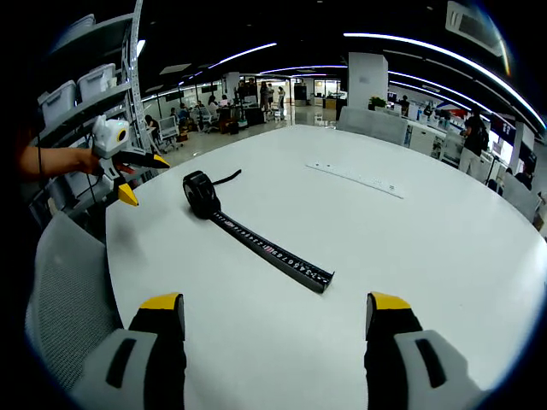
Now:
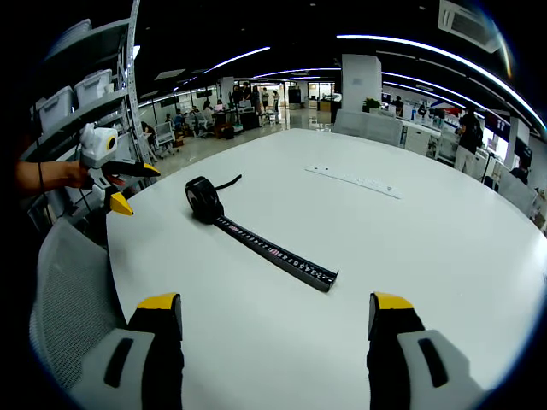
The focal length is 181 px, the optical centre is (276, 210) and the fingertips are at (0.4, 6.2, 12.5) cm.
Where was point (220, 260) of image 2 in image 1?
[214, 256]
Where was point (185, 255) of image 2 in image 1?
[181, 251]
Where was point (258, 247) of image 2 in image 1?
[253, 244]
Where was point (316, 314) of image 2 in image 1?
[310, 316]
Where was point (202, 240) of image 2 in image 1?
[198, 235]
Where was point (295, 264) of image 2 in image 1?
[289, 263]
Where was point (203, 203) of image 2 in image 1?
[200, 198]
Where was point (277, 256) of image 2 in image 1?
[272, 254]
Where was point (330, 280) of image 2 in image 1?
[325, 281]
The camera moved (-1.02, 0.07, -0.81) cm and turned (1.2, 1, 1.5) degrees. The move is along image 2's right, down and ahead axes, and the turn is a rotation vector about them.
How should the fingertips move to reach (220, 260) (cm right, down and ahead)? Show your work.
Match in image 1: (214, 256)
Lens distortion: small
Corrected for the turn = (214, 256) rotated by (-1.2, -1, -1.5) degrees = (211, 262)
Parallax in x = 211 - 220 = -9 px, too small to triangulate
Estimated depth ≈ 27.7 cm
Right of the camera ≈ -9.2 cm
Down from the camera ≈ 8.0 cm
From the fingertips = (right, down, depth) - fingertips = (-9.2, 8.0, 27.7) - (0.4, 6.2, 12.5) = (-9.6, 1.8, 15.2) cm
If I closed now, would that point be between the fingertips? no
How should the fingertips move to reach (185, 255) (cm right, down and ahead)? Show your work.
Match in image 1: (181, 251)
Lens distortion: too large to triangulate
Estimated depth ≈ 28.5 cm
Right of the camera ≈ -16.0 cm
Down from the camera ≈ 8.0 cm
From the fingertips = (right, down, depth) - fingertips = (-16.0, 8.0, 28.5) - (0.4, 6.2, 12.5) = (-16.4, 1.8, 16.0) cm
If I closed now, would that point be between the fingertips? no
